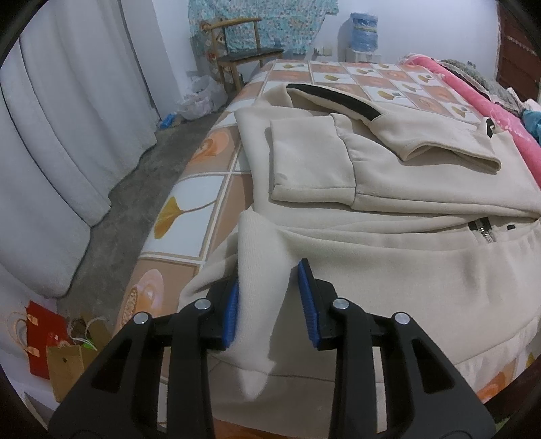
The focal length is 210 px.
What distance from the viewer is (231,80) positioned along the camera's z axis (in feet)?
4.905

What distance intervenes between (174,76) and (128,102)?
43.9cm

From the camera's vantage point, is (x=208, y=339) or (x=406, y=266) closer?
(x=208, y=339)

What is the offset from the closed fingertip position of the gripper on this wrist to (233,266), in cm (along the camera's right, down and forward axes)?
(-2.3, -0.3, -0.7)

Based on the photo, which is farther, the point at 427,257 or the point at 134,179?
the point at 134,179

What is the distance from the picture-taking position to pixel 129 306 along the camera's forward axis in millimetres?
132

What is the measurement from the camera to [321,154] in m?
0.171

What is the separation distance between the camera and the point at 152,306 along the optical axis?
13.0 cm

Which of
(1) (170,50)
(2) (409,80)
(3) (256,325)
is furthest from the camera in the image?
(1) (170,50)

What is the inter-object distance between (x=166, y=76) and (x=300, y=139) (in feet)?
5.573

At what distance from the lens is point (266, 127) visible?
0.714 feet

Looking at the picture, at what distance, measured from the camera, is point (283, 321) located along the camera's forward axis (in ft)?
0.346

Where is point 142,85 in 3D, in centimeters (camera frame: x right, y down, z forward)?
(-105.3, -105.0, 119.5)

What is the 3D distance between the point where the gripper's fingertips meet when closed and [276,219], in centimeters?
3.7

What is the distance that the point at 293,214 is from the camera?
0.151 m

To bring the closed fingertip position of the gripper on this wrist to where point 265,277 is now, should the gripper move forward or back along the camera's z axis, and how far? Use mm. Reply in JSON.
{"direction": "back", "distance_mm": 22}

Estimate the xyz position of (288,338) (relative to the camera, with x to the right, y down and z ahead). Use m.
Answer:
(0.009, 0.069, 0.101)

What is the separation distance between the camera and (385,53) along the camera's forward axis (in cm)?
127.8

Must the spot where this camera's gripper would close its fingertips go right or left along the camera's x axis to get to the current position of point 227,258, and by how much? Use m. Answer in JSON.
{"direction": "left", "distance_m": 0.028}

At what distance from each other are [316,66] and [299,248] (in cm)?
55.5

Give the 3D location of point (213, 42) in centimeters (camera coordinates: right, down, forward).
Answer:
(-49.2, -145.2, 124.4)

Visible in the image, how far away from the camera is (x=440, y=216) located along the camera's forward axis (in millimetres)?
129

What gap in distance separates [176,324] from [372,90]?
0.459 m

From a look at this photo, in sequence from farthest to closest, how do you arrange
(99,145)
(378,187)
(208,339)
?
(99,145) > (378,187) > (208,339)

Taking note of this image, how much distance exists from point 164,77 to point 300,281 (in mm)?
1821

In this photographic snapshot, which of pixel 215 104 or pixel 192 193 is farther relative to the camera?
pixel 215 104

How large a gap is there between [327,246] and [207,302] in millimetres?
80
